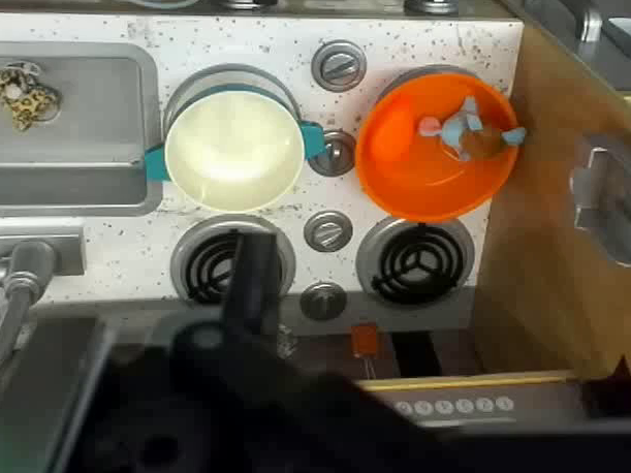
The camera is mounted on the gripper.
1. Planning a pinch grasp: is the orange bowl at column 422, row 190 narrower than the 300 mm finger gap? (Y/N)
Y
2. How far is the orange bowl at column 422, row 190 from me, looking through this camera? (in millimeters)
Estimated at 738 mm.
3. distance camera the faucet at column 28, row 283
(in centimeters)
Roughly 75.1 cm.
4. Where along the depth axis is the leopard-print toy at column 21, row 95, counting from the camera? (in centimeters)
The leopard-print toy at column 21, row 95 sits about 78.5 cm away.
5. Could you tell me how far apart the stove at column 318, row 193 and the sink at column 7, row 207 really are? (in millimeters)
About 318 mm apart.
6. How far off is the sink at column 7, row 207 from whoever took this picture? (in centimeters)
Depth: 77.5 cm.
